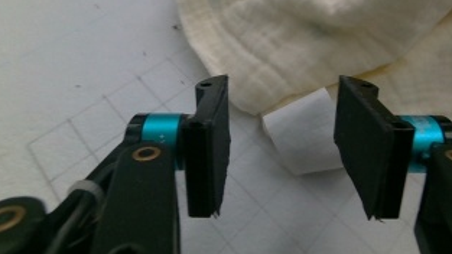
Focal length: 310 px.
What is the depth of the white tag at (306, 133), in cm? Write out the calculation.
Real size ≈ 3.3 cm
Opposite edges: (293, 103), (324, 171)
Apparent size = sqrt((324 - 293)^2 + (171 - 103)^2) = 75 px
Depth = focal length * real size / apparent size = 310 * 3.3 / 75 = 13.6 cm
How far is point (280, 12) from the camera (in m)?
0.140
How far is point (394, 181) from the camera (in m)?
0.070
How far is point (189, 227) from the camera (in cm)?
12.7
